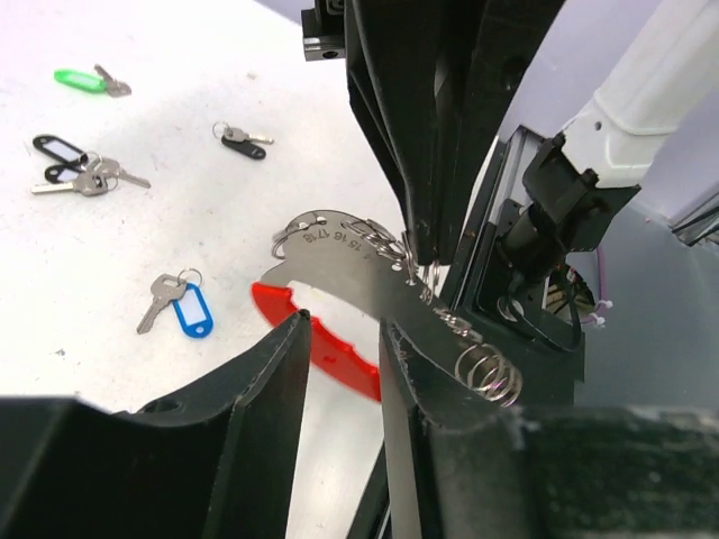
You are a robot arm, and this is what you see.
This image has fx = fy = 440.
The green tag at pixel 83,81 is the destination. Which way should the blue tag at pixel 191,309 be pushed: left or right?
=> left
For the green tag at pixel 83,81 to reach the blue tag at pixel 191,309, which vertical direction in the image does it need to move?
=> down
